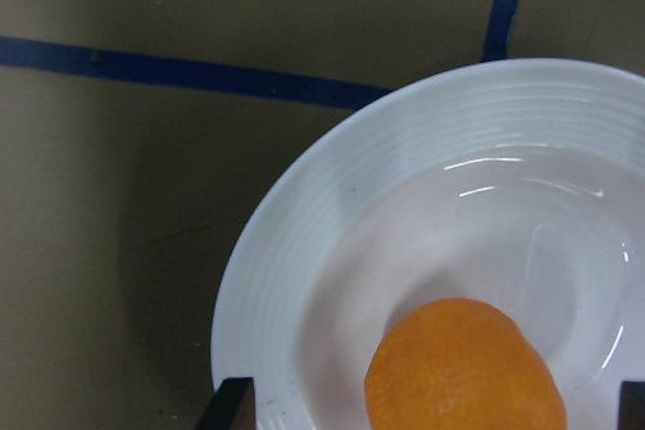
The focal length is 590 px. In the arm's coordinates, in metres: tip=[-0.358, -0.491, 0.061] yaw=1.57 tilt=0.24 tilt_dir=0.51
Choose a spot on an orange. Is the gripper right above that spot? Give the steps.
Orange: pixel (464, 403)
Where the gripper would land: (395, 280)
Error right in the picture: about 0.015 m
Error up in the picture: about -0.020 m
Picture right, in the arm's axes = (cos(yaw), sin(yaw)) = (cos(1.57), sin(1.57)) = (0.001, 1.000)
Picture up, in the arm's axes = (-sin(yaw), cos(yaw)) = (-1.000, 0.001)
Move = error right * picture right + error up * picture up = 0.015 * (0.001, 1.000) + (-0.020) * (-1.000, 0.001) = (0.020, 0.015) m
Target = tip + move = (-0.358, -0.491) + (0.020, 0.015) = (-0.338, -0.476) m
Distance to move = sqrt(0.020^2 + 0.015^2) = 0.025 m
Lined up (within 0.02 m)? 0.025 >= 0.02, so no
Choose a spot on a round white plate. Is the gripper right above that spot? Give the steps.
Round white plate: pixel (564, 193)
Where the gripper would land: (395, 280)
Error right in the picture: about 0.061 m
Error up in the picture: about 0.035 m
Picture right, in the arm's axes = (cos(yaw), sin(yaw)) = (cos(1.57), sin(1.57)) = (0.001, 1.000)
Picture up, in the arm's axes = (-sin(yaw), cos(yaw)) = (-1.000, 0.001)
Move = error right * picture right + error up * picture up = 0.061 * (0.001, 1.000) + 0.035 * (-1.000, 0.001) = (-0.035, 0.061) m
Target = tip + move = (-0.358, -0.491) + (-0.035, 0.061) = (-0.393, -0.430) m
Distance to move = sqrt((-0.035)^2 + 0.061^2) = 0.070 m
Lined up (within 0.02 m)? 0.070 >= 0.02, so no
